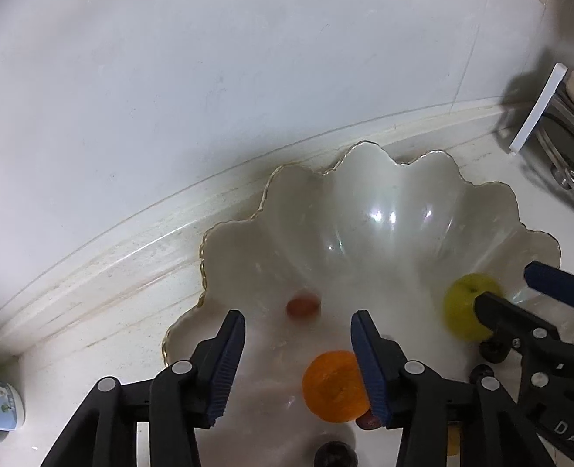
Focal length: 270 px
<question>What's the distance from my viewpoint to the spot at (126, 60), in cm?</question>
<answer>9 centimetres</answer>
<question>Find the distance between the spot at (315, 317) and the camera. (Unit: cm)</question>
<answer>18 centimetres</answer>
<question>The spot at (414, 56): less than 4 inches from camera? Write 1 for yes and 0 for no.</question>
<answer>0</answer>
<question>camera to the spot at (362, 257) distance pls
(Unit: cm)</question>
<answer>20 centimetres</answer>
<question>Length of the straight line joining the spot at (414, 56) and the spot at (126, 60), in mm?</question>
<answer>202 millimetres</answer>
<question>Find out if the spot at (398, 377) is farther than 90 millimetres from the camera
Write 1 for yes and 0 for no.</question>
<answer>0</answer>
